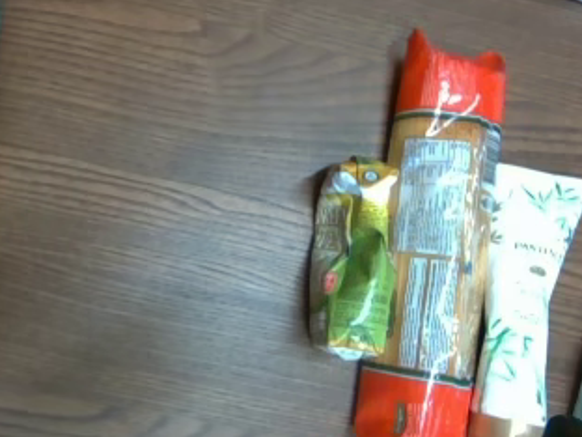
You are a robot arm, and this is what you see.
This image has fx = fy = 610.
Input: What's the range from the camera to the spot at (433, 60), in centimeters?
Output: 44.5 centimeters
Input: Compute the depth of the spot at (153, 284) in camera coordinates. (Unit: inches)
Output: 16.6 inches
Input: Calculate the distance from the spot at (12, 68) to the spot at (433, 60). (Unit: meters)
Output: 0.300 meters
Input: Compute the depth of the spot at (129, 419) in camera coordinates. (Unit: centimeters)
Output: 40.7 centimeters
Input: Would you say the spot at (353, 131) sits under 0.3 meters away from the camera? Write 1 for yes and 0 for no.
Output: 0
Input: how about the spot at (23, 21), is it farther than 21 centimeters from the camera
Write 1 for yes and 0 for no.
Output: 1
